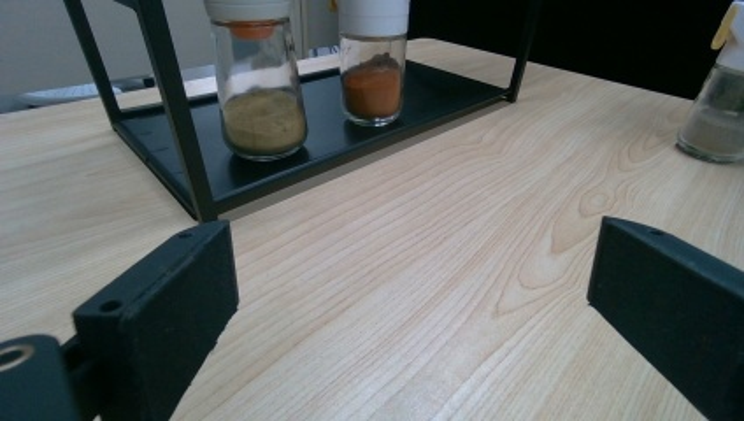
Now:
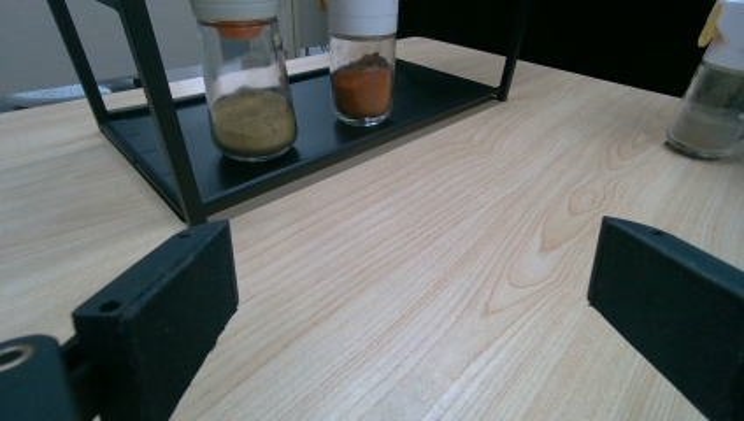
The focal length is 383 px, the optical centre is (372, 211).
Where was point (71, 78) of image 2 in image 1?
[82, 78]
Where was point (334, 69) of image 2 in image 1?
[344, 69]
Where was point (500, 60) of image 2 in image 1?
[510, 62]
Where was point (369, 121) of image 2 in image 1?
[379, 122]
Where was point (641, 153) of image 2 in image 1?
[652, 155]
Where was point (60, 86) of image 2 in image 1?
[71, 86]
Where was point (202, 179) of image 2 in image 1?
[214, 178]
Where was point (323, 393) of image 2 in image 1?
[334, 391]
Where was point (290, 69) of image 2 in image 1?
[301, 69]
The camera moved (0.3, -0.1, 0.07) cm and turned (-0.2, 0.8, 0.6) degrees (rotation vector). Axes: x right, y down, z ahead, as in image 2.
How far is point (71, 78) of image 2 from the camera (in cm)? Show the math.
In image 1: (82, 78)
Lens distortion: small
Corrected for the turn = (82, 78) rotated by (0.2, -0.8, -0.6) degrees = (72, 78)
Parallax in x = 72 − 71 = 1 px, too small to triangulate
Depth ≈ 133.1 cm
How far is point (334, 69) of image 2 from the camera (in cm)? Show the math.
In image 1: (344, 69)
Lens distortion: small
Corrected for the turn = (344, 69) rotated by (0.2, -0.8, -0.6) degrees = (337, 68)
Parallax in x = 337 − 334 = 3 px, too small to triangulate
Depth ≈ 37.3 cm
